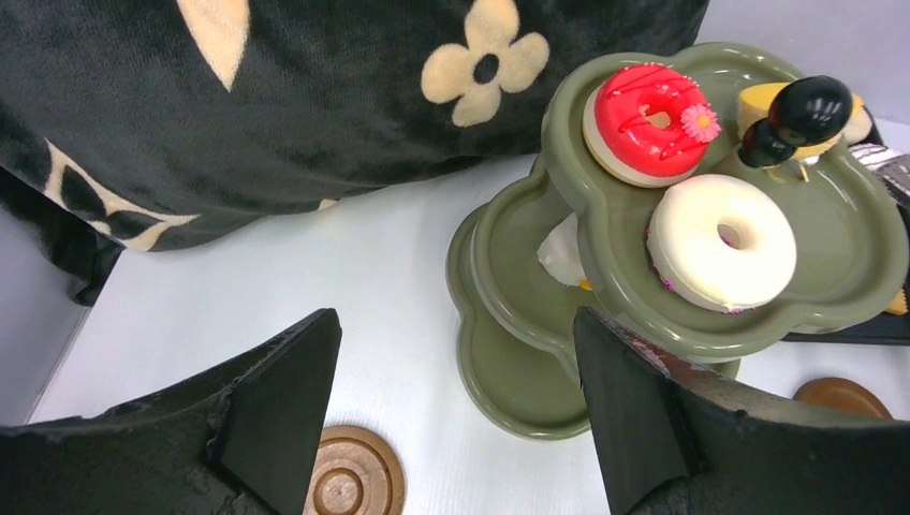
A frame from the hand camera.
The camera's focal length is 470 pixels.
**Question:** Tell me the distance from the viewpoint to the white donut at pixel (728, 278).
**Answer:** Around 20.7 cm.

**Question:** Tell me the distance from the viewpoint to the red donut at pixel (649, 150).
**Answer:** Around 22.7 cm.

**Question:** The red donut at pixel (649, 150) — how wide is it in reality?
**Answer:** Around 6.4 cm.

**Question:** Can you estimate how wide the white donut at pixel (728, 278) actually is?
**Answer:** Around 6.7 cm.

